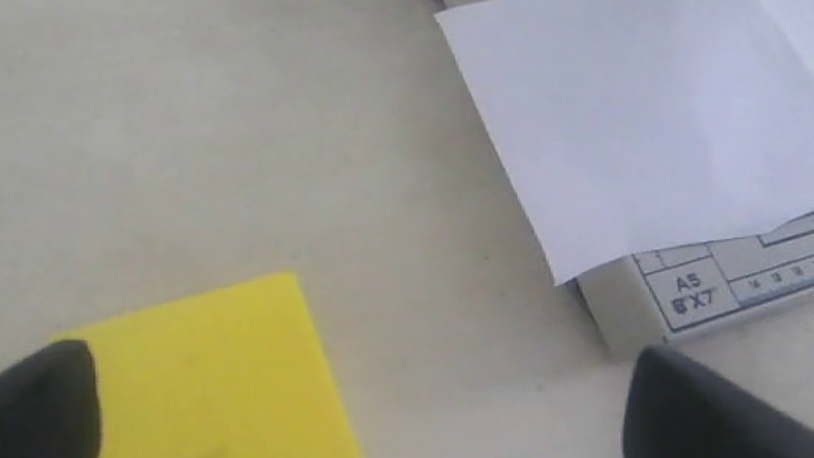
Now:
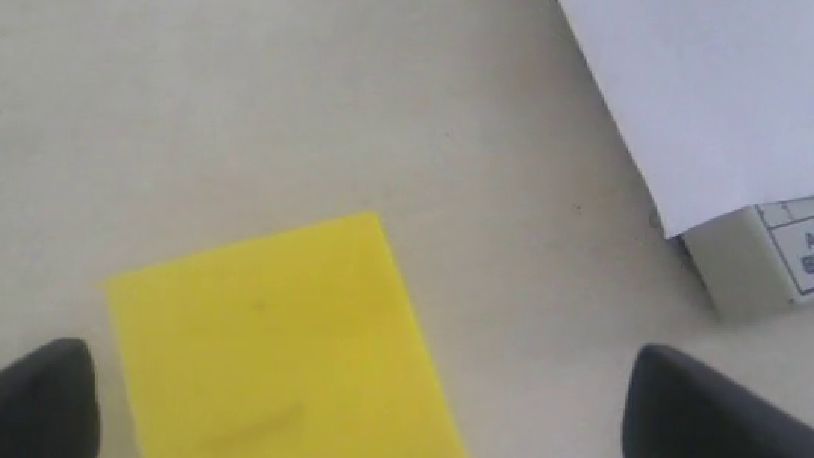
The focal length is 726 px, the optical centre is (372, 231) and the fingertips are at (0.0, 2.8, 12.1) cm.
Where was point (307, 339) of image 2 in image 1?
[231, 388]
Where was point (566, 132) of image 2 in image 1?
[472, 189]
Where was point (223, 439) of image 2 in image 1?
out of view
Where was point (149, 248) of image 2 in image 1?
[88, 306]
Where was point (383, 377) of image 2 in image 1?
[296, 419]
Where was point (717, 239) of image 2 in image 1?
[602, 285]
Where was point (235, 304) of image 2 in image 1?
[166, 359]
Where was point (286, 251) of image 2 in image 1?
[211, 310]
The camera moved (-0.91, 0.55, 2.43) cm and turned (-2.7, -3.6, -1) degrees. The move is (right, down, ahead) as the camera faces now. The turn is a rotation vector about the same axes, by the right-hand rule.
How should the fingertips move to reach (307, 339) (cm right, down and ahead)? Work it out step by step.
Match in image 1: (231, 388)
Lens distortion: small
Without the rotation = (231, 388) rotated by (2.7, 3.6, 1) degrees = (277, 349)
Parallax in x = 277 - 307 = -30 px
Pixels from centre = 277 - 372 = -95 px
Depth = (focal length * move right - pixels from centre * move ahead) / parallax = (726 * (-0.91) - (-95) * 2.43) / (-30) = (-660.66 - (-230.85)) / (-30) = -429.81 / (-30) = 14.3 cm
Right of the camera = (x - centre x) * depth / focal length = (307 - 372) * 14.3 / 726 = -1.3 cm
Down from the camera = (y - centre y) * depth / focal length = (339 - 231) * 14.3 / 726 = 2.1 cm
Offset = (right, down, depth) - fingertips = (-1.3, 2.1, 14.3) - (0.0, 2.8, 12.1) = (-1.3, -0.7, 2.2) cm
Is that point where the fingertips would close? no
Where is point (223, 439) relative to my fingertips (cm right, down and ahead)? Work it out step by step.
Match in image 1: out of view, so can't triangulate
Estimated depth ~ 13.9 cm
Right of the camera = (x - centre x) * depth / focal length = (223 - 372) * 13.9 / 726 = -2.9 cm
Down from the camera = (y - centre y) * depth / focal length = (439 - 231) * 13.9 / 726 = 4.0 cm
Offset = (right, down, depth) - fingertips = (-2.9, 4.0, 13.9) - (0.0, 2.8, 12.1) = (-2.9, 1.2, 1.8) cm
Is that point where the fingertips would close? maybe
